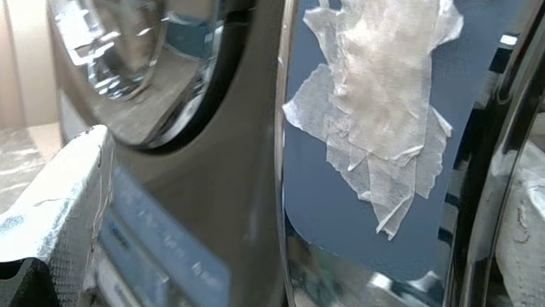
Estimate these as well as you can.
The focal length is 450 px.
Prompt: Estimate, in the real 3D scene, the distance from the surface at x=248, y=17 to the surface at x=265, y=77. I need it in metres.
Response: 0.050 metres

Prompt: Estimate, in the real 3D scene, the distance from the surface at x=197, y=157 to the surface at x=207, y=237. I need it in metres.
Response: 0.085 metres

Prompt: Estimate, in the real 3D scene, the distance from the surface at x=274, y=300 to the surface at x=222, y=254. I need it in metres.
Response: 0.070 metres

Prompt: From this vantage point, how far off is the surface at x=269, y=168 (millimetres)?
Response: 404 millimetres

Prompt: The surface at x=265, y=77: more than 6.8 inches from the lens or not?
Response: yes

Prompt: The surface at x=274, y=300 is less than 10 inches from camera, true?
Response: no

